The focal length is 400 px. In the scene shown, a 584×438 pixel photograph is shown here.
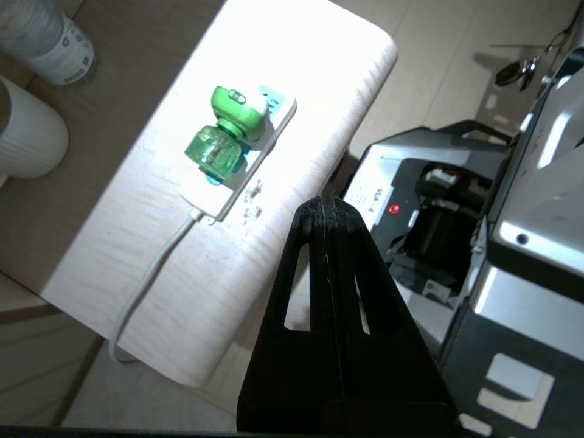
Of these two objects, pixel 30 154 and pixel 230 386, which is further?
pixel 230 386

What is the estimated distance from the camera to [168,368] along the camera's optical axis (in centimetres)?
43.1

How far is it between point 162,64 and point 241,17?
0.354 feet

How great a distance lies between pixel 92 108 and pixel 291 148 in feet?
0.775

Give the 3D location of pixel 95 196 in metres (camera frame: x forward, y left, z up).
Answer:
(0.447, 0.225, 0.025)

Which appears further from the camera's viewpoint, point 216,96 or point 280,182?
point 280,182

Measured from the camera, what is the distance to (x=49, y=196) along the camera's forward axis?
1.471 feet

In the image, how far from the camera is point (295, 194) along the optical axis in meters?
0.444

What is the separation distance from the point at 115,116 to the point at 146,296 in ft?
0.690

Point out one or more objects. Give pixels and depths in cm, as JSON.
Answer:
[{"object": "power strip", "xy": [218, 203], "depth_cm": 43.4}]

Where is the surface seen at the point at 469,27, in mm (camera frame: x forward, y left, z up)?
(1240, -559, 604)

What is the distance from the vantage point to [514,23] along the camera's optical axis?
1240mm

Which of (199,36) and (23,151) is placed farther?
(199,36)

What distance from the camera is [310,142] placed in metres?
0.446

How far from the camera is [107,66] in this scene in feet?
1.513

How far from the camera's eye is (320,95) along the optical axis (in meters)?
0.451

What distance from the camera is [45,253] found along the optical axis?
44.2 centimetres

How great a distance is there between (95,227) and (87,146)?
95 mm
